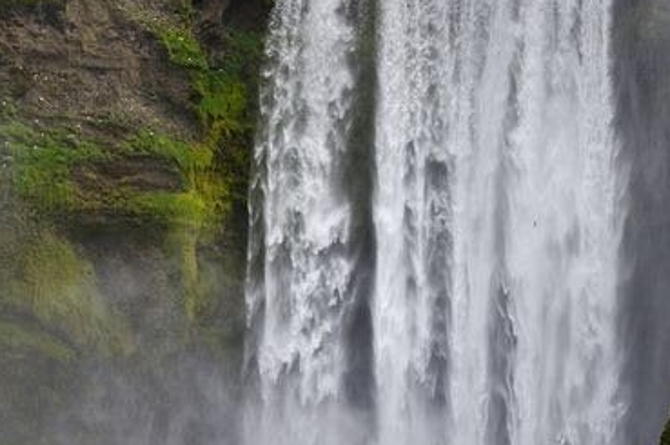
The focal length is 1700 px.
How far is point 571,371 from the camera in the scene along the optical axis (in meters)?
75.3

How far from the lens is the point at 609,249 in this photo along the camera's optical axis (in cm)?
7722

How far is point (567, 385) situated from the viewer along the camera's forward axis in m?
75.1

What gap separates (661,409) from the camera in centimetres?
7319

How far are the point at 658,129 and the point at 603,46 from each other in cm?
509

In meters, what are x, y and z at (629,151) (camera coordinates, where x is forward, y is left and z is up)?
(78.64, -13.46, 3.25)

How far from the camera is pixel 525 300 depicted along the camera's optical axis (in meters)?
78.3

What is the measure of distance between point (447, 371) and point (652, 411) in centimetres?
1029

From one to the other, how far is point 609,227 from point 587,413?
8.84 m

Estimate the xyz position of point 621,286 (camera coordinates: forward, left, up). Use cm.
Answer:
(7637, -1274, -283)

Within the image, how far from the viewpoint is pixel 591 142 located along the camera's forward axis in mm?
79500

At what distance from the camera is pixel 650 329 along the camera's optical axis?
7518cm

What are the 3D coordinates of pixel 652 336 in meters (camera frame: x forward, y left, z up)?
(75.05, -13.86, -5.00)

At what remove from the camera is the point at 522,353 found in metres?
77.2

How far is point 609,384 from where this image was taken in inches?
2932
